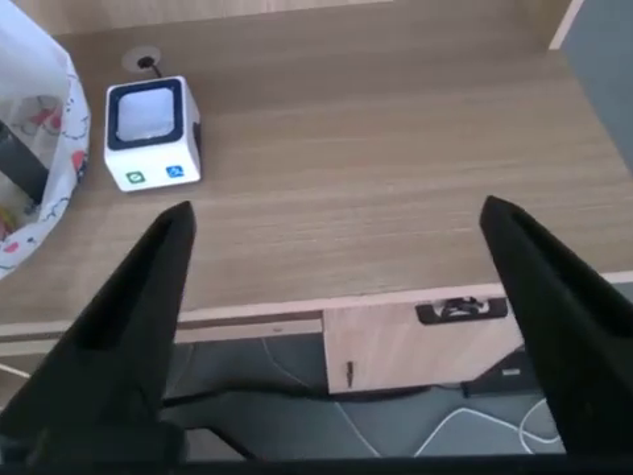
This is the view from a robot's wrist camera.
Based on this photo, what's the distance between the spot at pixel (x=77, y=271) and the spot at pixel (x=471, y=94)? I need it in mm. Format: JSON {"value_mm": 491}
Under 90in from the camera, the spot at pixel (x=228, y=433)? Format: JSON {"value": true}
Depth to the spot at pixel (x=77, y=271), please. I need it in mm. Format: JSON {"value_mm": 418}
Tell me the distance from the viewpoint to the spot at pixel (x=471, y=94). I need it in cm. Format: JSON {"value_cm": 53.7}
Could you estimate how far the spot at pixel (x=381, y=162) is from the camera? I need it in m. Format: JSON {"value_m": 0.485}
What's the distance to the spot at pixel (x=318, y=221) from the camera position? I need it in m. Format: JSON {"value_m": 0.448}
